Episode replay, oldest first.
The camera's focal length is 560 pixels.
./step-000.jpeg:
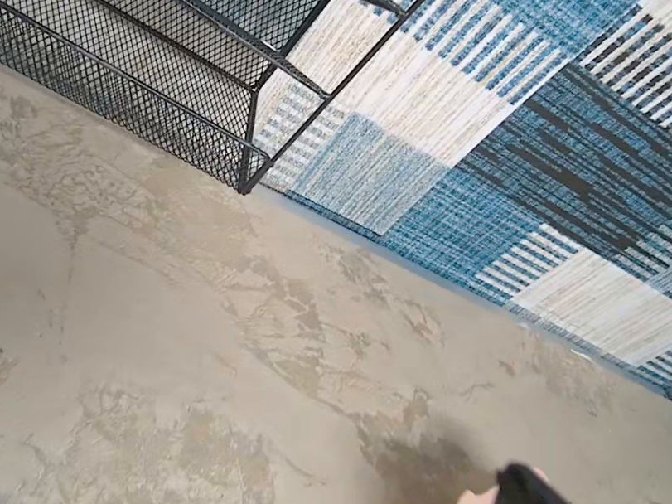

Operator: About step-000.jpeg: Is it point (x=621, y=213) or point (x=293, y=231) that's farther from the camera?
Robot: Point (x=621, y=213) is deeper.
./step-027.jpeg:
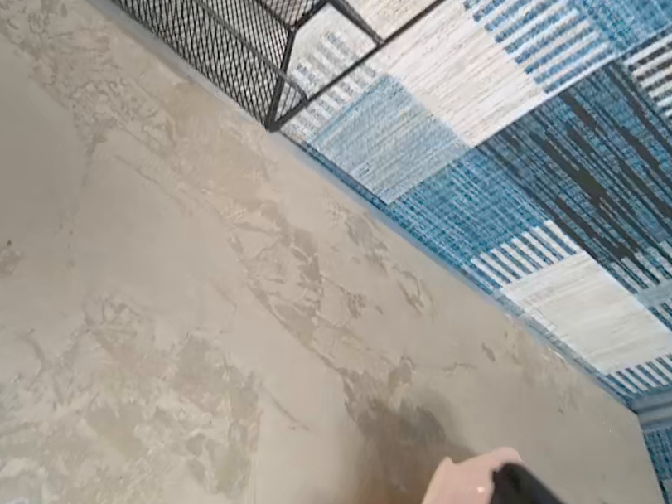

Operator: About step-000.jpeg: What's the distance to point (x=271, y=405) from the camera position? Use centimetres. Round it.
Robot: That's 43 cm.
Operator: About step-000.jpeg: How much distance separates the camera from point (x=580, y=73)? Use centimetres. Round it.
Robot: I'd estimate 54 cm.
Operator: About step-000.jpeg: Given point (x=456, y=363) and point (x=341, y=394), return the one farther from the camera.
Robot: point (x=456, y=363)
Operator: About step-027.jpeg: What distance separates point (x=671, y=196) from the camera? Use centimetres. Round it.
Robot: Roughly 65 cm from the viewpoint.
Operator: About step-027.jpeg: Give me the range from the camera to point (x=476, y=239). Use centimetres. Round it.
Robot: Roughly 71 cm.
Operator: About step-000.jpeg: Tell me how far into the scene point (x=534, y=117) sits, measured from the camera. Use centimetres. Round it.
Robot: That's 57 cm.
